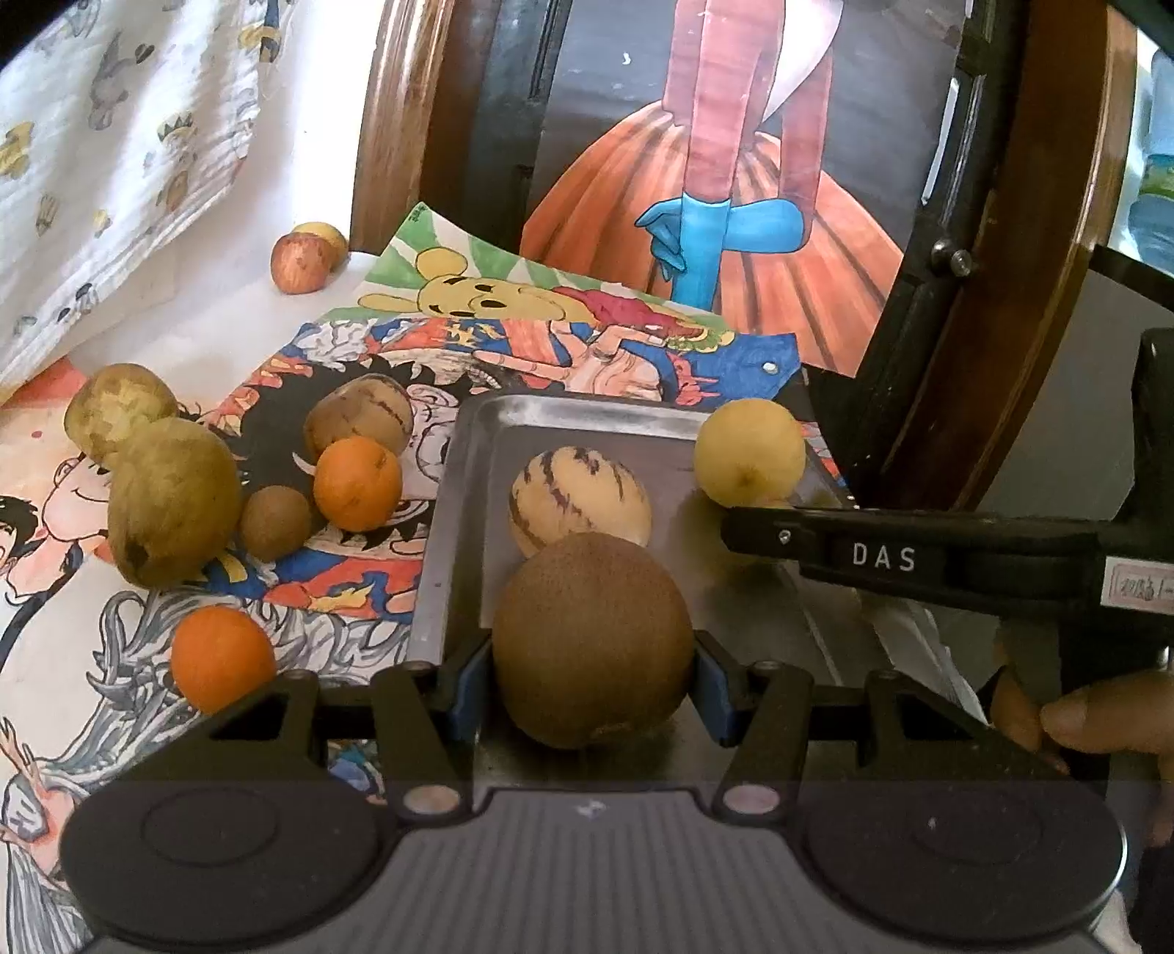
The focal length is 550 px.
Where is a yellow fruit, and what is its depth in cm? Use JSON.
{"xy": [752, 448], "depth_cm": 23.6}
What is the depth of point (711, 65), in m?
0.555
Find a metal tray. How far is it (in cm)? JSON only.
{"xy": [760, 607], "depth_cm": 21.4}
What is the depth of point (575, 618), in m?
0.124
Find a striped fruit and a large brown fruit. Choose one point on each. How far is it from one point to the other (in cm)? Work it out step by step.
Striped fruit: pixel (569, 492), depth ≈ 17.9 cm
Large brown fruit: pixel (593, 630), depth ≈ 12.2 cm
Difference across the image ≈ 3.4 cm
Depth difference = 17.9 − 12.2 = 5.7 cm
Straight-line distance = √(difference across the image² + depth difference²) = √(3.4² + 5.7²) = 6.6 cm
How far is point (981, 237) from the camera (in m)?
0.665
